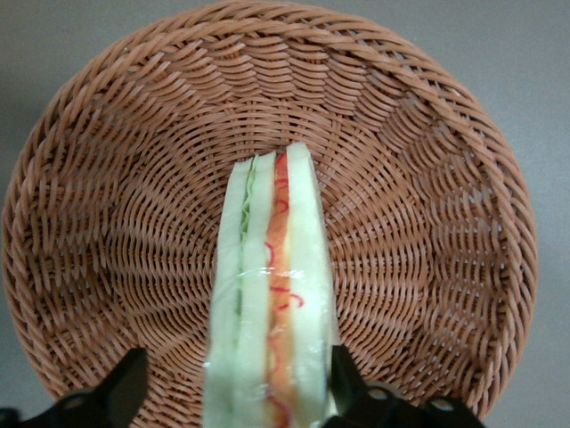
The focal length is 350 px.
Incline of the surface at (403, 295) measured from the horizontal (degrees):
3
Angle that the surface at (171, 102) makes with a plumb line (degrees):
32
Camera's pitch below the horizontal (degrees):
79
